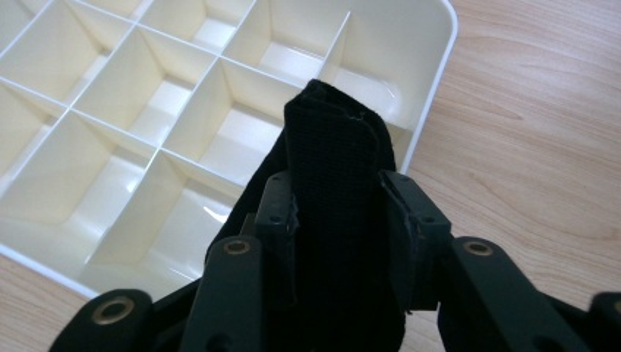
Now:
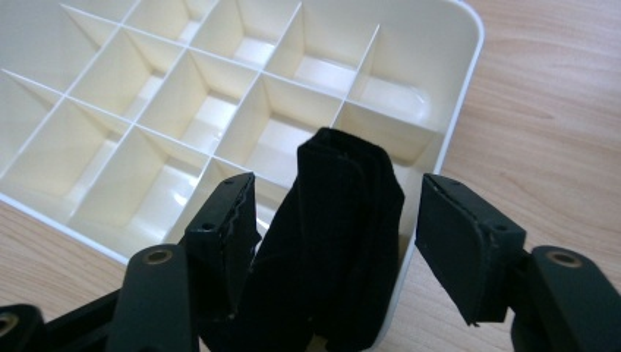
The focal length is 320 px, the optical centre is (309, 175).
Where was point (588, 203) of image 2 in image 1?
[552, 206]
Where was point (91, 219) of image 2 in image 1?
[15, 216]
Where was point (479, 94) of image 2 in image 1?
[451, 91]
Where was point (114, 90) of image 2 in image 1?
[53, 68]
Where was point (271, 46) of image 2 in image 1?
[232, 28]
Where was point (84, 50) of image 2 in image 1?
[16, 20]
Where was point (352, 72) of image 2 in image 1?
[320, 61]
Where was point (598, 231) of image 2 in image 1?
[560, 234]
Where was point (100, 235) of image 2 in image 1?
[23, 235]
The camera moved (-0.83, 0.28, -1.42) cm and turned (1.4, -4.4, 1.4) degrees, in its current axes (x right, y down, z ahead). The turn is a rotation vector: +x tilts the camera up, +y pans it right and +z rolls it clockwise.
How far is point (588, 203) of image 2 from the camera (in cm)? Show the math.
In image 1: (552, 206)
Lens distortion: small
Corrected for the turn = (552, 206) rotated by (-1.4, 4.4, -1.4) degrees = (595, 210)
Disparity in x = 595 - 588 = 7 px, too small to triangulate
Depth by eye ≈ 20.8 cm
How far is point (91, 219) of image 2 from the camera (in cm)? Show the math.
In image 1: (15, 216)
Lens distortion: small
Corrected for the turn = (15, 216) rotated by (-1.4, 4.4, -1.4) degrees = (58, 228)
Disparity in x = 58 - 91 = -33 px
Pixels from centre = 58 - 309 = -251 px
Depth = (focal length × move right - pixels from centre × move ahead) / disparity = (320 × (-0.83) - (-251) × (-1.42)) / (-33) = (-265.6 - 356.42) / (-33) = -622.02 / (-33) = 18.8 cm
